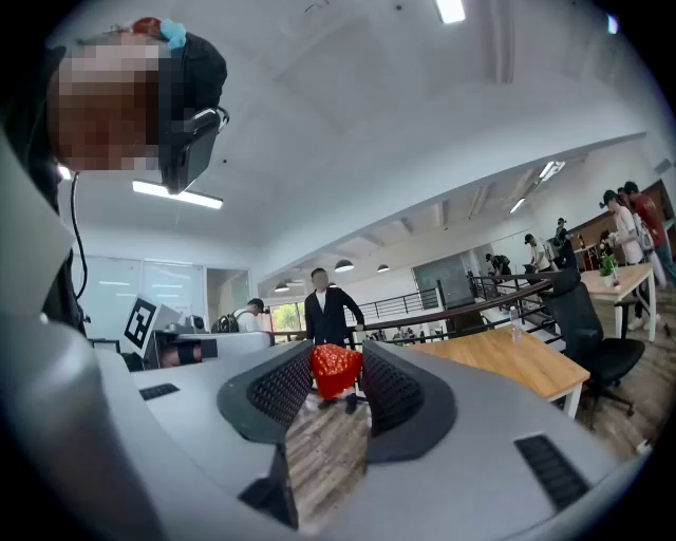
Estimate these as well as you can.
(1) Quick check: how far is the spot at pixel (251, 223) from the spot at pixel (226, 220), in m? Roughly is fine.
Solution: 0.6 metres
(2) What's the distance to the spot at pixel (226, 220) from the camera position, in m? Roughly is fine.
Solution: 2.7 metres
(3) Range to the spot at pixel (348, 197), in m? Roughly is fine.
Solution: 2.0 metres
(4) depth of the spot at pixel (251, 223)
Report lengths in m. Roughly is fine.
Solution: 3.2 metres
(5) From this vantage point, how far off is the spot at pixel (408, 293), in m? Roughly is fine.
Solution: 6.5 metres
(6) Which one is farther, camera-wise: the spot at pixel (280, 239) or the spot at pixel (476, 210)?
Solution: the spot at pixel (476, 210)
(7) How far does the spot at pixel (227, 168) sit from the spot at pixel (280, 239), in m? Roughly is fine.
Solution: 1.4 metres
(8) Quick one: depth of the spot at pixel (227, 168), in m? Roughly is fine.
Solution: 1.9 metres
